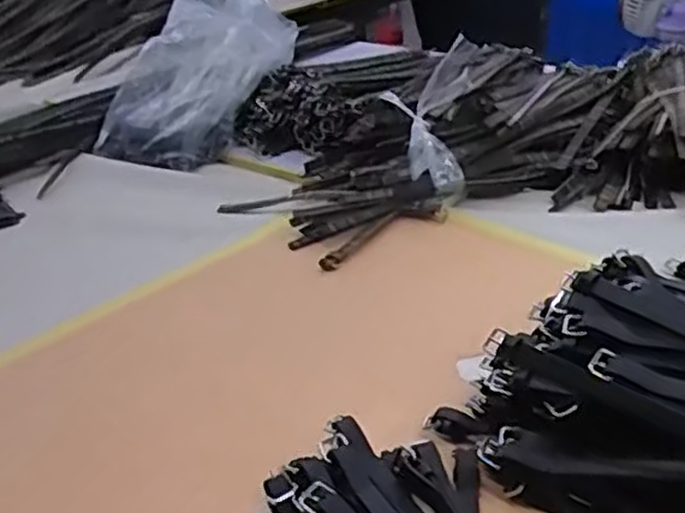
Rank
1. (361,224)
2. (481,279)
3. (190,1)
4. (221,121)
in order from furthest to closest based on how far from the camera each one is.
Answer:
1. (190,1)
2. (221,121)
3. (361,224)
4. (481,279)

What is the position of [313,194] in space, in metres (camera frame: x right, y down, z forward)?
(-0.040, -0.086, 1.038)

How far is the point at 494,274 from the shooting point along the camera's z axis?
2.809 feet

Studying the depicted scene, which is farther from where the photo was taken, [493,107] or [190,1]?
[190,1]

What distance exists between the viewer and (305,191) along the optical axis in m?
1.050

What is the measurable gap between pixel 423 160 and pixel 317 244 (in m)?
0.183

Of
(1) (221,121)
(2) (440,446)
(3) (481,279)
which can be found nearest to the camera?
(2) (440,446)

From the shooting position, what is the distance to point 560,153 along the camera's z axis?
41.01 inches

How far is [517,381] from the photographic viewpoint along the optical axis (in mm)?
561

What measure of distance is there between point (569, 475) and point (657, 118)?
25.69 inches

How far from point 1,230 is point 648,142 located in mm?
893

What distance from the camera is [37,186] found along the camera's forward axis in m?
1.193

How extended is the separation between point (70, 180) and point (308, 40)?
87.4cm

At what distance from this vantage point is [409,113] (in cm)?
113.0

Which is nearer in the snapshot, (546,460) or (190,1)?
(546,460)

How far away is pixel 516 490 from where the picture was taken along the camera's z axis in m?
0.534

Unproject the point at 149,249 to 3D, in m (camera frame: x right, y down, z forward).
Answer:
(-0.349, -0.013, 1.370)

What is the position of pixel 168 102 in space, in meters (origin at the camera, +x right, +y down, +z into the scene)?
(-0.307, -0.272, 1.340)

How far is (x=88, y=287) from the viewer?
1.328 meters

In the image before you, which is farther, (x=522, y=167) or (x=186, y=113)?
(x=186, y=113)

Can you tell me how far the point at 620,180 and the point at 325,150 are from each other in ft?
1.512

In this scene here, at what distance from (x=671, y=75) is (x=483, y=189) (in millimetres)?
409

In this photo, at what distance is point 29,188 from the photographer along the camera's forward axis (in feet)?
3.902
